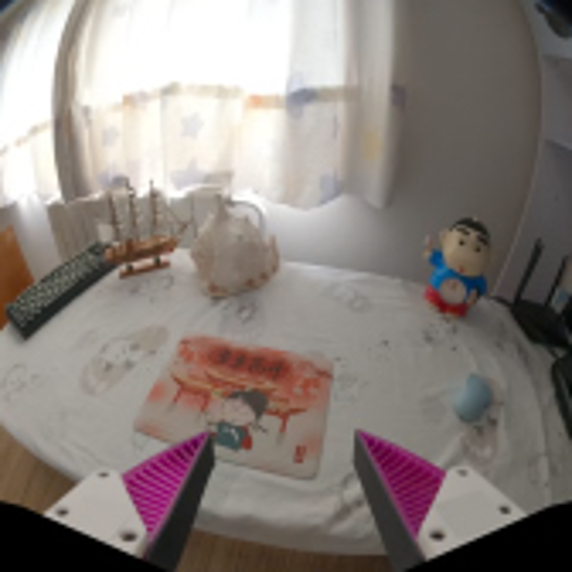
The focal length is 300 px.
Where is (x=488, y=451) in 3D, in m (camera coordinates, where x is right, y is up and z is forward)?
(0.321, -0.245, 0.328)

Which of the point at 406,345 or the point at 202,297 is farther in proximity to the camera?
the point at 202,297

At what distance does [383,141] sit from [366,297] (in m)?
0.40

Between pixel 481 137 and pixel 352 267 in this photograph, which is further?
pixel 352 267

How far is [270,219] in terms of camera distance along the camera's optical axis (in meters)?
0.94

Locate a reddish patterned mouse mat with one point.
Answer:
(236,396)

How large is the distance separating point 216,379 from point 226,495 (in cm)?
18.3

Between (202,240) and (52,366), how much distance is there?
397mm

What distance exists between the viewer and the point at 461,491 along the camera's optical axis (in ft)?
0.23

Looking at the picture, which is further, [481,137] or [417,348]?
[481,137]

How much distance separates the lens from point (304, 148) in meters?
0.67

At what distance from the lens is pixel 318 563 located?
26.72 inches

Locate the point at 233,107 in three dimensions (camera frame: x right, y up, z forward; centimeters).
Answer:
(-15.1, 52.9, 74.7)

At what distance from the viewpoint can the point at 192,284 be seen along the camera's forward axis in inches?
24.94

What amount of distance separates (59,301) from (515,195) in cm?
126.4

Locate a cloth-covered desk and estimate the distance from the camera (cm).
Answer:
[110,454], 30.1 cm

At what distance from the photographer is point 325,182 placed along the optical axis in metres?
0.73

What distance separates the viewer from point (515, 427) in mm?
356

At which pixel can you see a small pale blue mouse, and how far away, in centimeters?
[474, 393], 38.4 centimeters

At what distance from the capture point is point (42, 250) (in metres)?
1.23
